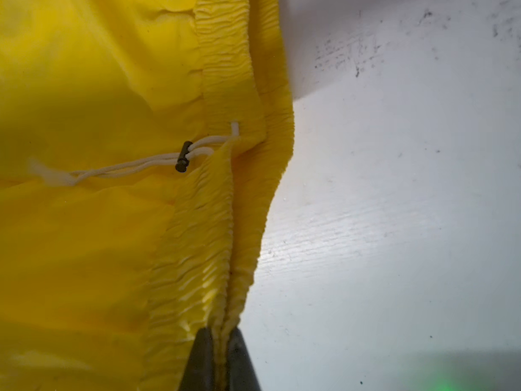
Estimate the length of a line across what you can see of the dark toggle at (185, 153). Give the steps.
Real span ≈ 2.5 cm
Edges: (179, 172), (190, 141)
Span in the image = sqrt((190 - 179)^2 + (172 - 141)^2) = 33 px
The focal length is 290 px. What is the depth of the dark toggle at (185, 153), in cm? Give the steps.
Depth = focal length * real span / span in the image = 290 * 2.5 / 33 = 22.0 cm
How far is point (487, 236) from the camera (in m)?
0.20
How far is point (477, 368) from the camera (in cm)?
22.2
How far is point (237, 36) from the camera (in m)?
0.20
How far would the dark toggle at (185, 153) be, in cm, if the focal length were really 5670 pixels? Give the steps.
Depth = focal length * real span / span in the image = 5670 * 2.5 / 33 = 429.5 cm
